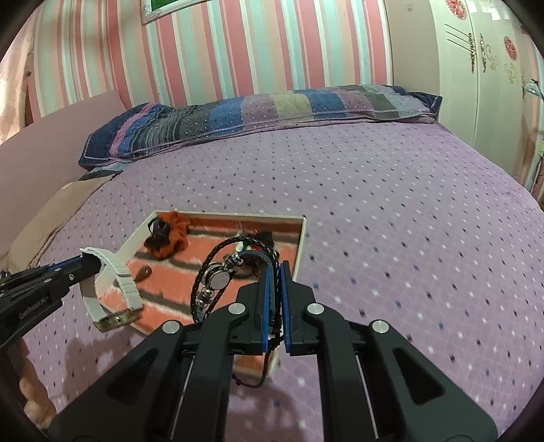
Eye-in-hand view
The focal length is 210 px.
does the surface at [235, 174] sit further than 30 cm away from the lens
yep

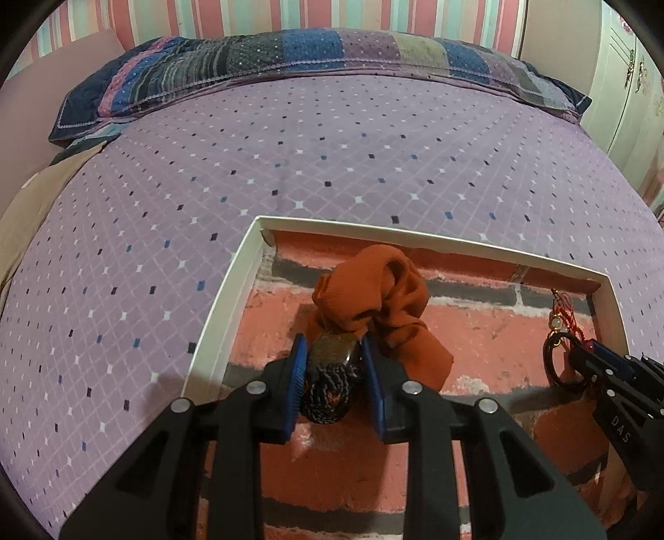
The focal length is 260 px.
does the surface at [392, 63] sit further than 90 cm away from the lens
nope

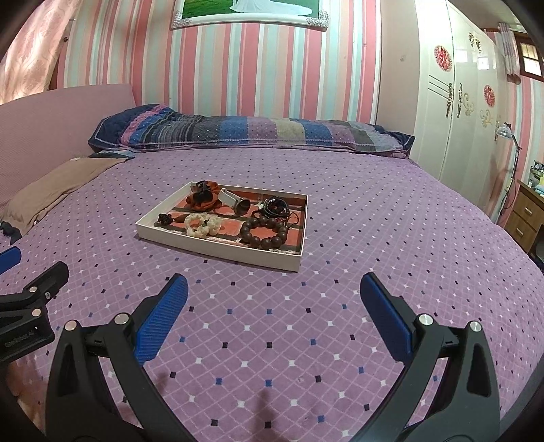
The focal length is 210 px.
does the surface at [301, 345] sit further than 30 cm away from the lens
nope

